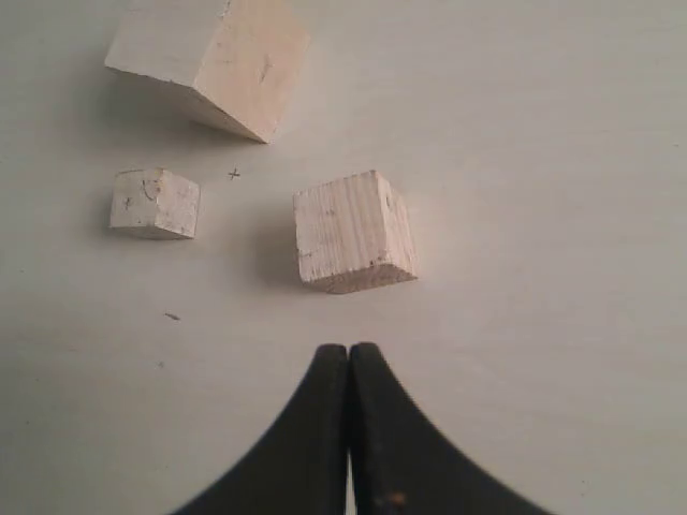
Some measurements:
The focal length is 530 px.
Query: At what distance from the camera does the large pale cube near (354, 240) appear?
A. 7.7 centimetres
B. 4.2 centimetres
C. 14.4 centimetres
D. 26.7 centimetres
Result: D
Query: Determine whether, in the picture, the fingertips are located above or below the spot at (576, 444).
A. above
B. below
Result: A
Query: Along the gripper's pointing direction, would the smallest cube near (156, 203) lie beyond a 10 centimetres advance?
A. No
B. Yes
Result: B
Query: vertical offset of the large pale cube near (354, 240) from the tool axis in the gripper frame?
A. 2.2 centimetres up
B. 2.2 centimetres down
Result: B
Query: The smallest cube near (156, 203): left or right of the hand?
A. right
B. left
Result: B
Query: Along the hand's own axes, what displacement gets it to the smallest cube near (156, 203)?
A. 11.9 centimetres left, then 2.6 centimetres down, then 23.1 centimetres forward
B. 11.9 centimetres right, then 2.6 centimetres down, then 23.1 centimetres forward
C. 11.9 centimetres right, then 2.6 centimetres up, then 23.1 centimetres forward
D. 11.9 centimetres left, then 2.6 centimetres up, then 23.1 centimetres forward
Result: A
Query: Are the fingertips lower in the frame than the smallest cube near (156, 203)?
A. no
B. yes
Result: B
